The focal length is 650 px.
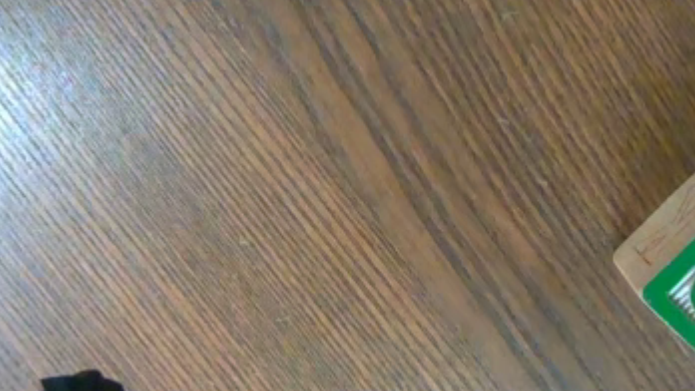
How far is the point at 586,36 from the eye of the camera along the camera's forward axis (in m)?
0.14

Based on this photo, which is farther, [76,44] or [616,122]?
[76,44]

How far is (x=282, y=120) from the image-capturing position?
16.2 centimetres

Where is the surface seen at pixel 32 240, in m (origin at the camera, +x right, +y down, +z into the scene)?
(-0.079, 0.011, 0.180)

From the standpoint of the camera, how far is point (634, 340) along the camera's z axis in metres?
0.15

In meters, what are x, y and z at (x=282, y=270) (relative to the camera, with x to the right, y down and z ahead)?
(-0.016, 0.019, 0.167)

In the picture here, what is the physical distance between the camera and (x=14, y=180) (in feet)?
0.58

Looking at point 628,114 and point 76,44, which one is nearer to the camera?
point 628,114

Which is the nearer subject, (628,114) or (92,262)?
(628,114)

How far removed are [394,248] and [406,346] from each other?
0.082 ft

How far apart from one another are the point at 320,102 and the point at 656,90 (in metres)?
0.08

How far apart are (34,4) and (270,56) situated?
6.1 cm

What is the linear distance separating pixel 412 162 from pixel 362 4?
3.9 centimetres

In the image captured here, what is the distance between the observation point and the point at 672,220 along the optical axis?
0.438 ft

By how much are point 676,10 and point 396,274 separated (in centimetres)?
9.2

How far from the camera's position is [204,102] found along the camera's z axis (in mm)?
165

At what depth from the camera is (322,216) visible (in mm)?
163

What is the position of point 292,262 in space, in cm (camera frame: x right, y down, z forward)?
(-1.3, 1.7, 16.7)

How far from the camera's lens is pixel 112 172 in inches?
6.80

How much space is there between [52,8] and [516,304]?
136 millimetres

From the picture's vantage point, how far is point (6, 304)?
0.603 ft
